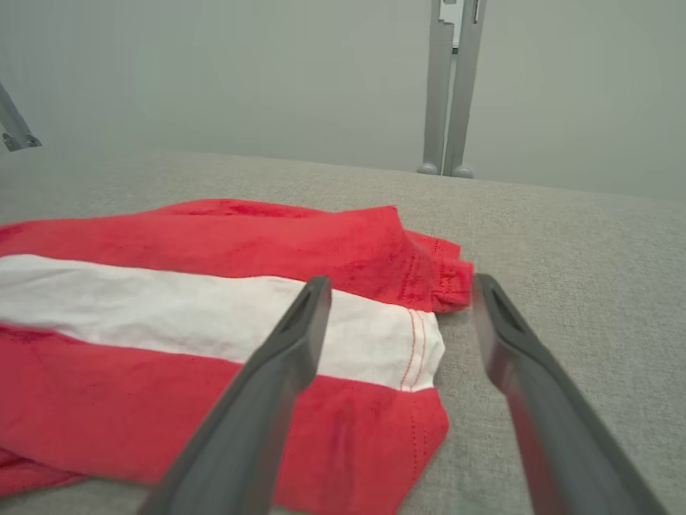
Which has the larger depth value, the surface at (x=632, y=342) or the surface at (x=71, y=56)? the surface at (x=71, y=56)
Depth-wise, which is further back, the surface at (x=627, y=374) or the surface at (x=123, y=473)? the surface at (x=627, y=374)
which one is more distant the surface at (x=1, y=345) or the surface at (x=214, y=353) the surface at (x=1, y=345)
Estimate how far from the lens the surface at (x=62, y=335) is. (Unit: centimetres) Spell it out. seventeen centimetres
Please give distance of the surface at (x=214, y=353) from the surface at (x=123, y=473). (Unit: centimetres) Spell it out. five centimetres
